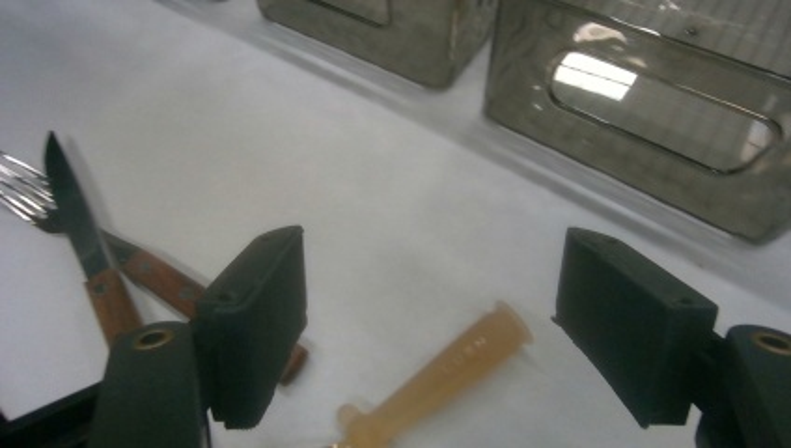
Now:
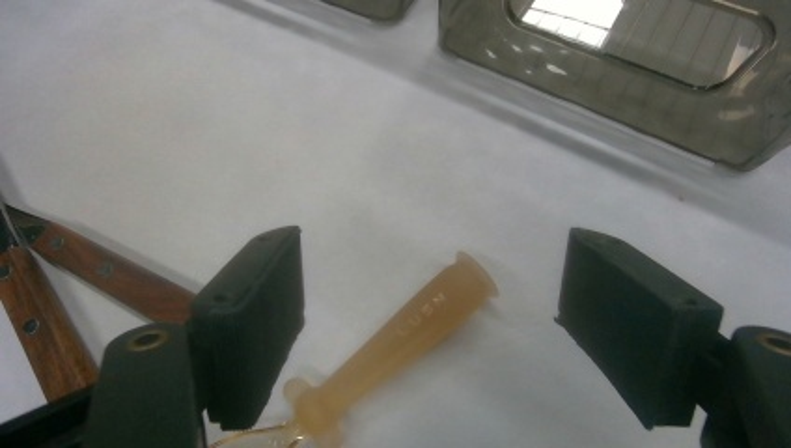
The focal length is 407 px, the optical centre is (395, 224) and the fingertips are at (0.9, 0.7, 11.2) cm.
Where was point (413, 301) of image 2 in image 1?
[457, 342]
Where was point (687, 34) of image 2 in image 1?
[705, 124]
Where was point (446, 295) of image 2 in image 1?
[487, 339]
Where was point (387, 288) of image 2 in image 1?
[431, 328]
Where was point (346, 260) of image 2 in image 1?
[394, 300]
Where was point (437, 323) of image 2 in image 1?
[478, 364]
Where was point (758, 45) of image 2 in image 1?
[768, 143]
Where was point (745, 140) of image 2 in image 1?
[759, 218]
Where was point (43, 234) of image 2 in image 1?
[133, 258]
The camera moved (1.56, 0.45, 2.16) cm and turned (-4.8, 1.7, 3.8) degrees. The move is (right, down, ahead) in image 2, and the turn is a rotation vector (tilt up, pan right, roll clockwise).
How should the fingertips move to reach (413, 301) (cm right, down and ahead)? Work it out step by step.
Same point in image 1: (457, 342)
Lens distortion: small
Without the rotation = (457, 342) rotated by (4.8, -1.7, -3.8) degrees = (450, 302)
Disparity in x = 450 - 413 = 37 px
Pixels from centre = 450 - 395 = 55 px
Depth = (focal length * move right - pixels from centre * move ahead) / disparity = (407 * 1.56 - 55 * 2.16) / 37 = (634.92 - 118.8) / 37 = 516.12 / 37 = 13.9 cm
Right of the camera = (x - centre x) * depth / focal length = (413 - 395) * 13.9 / 407 = 0.6 cm
Down from the camera = (y - centre y) * depth / focal length = (301 - 224) * 13.9 / 407 = 2.6 cm
From the fingertips = (right, down, depth) - fingertips = (0.6, 2.6, 13.9) - (0.9, 0.7, 11.2) = (-0.3, 1.9, 2.7) cm
Between the fingers? no
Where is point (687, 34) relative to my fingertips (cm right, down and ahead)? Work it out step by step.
Same point in image 1: (705, 124)
Lens distortion: small
Without the rotation = (705, 124) rotated by (4.8, -1.7, -3.8) degrees = (686, 69)
Disparity in y = 69 - 34 = 35 px
Pixels from centre = 69 - 224 = -155 px
Depth = (focal length * move down - pixels from centre * move ahead) / disparity = (407 * 0.45 - (-155) * 2.16) / 35 = (183.15 - (-334.8)) / 35 = 517.95 / 35 = 14.8 cm
Right of the camera = (x - centre x) * depth / focal length = (687 - 395) * 14.8 / 407 = 10.6 cm
Down from the camera = (y - centre y) * depth / focal length = (34 - 224) * 14.8 / 407 = -6.9 cm
From the fingertips = (right, down, depth) - fingertips = (10.6, -6.9, 14.8) - (0.9, 0.7, 11.2) = (9.7, -7.6, 3.6) cm
Between the fingers? no
